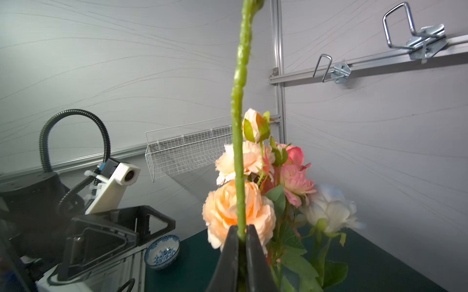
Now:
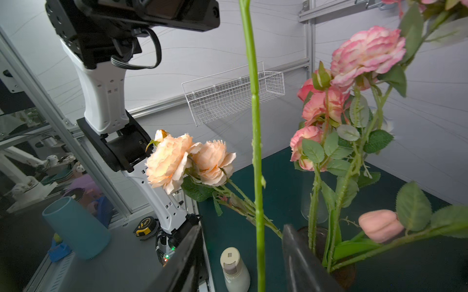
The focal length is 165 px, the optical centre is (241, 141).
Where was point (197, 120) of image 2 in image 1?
[159, 172]
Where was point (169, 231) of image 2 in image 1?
out of view
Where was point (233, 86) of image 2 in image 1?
[203, 137]
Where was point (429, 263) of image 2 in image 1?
out of view
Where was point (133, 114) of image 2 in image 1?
[78, 164]
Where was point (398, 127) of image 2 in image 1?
[366, 190]
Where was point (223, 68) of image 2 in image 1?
[194, 119]
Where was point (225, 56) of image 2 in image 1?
[196, 108]
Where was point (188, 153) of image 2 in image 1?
moved
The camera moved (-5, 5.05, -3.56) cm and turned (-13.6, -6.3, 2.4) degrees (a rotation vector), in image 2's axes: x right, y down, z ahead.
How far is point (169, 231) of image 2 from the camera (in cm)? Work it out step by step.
Same point in image 1: out of view, so can't triangulate
Depth by eye ≈ 42.3 cm
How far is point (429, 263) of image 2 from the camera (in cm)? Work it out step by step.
Same point in image 1: out of view, so can't triangulate
Depth by eye ≈ 39.1 cm
